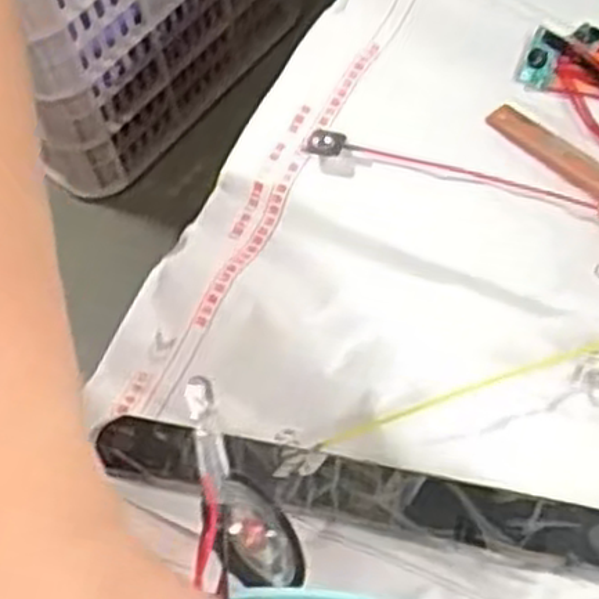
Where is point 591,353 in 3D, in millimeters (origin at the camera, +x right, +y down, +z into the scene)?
(80, 15, 272)

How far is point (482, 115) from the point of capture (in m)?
0.316

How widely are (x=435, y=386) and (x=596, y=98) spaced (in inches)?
4.42

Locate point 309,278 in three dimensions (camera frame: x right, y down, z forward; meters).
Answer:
(0.003, -0.006, 0.300)

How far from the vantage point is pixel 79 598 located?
153 millimetres

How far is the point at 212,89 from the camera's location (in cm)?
126.6

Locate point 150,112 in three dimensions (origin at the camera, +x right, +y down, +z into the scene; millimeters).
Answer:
(-176, -220, 1198)

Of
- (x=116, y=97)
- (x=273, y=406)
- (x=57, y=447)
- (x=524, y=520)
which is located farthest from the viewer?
(x=116, y=97)

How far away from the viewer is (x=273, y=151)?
0.315m

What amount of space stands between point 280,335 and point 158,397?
40 mm

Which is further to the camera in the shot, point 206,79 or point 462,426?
point 206,79

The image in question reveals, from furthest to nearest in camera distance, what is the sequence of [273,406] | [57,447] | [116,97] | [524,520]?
[116,97], [273,406], [524,520], [57,447]

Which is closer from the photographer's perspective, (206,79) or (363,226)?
(363,226)

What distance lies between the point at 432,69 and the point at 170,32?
881mm

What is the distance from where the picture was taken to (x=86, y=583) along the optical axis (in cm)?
15.5

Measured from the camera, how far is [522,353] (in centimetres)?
27.9

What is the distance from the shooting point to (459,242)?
0.296m

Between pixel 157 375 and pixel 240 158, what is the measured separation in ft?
0.239

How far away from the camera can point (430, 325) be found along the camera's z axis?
287 millimetres

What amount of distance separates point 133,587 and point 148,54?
1049mm

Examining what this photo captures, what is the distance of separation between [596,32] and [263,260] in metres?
0.136

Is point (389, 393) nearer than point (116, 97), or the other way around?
point (389, 393)

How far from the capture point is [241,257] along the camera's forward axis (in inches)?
12.07
